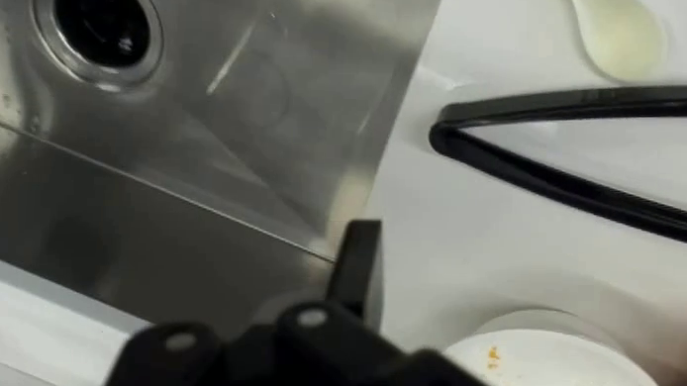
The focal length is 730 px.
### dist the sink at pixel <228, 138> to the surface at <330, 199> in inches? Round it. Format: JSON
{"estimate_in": 4}

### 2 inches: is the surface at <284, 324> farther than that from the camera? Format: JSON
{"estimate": true}

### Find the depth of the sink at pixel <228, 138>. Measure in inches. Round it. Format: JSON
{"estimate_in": 27}

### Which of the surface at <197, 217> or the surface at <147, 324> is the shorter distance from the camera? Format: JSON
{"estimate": "surface at <147, 324>"}

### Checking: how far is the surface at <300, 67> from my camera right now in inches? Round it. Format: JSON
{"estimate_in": 24}

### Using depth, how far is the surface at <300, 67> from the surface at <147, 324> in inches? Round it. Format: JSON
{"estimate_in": 9}

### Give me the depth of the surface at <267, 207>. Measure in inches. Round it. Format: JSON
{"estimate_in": 27}

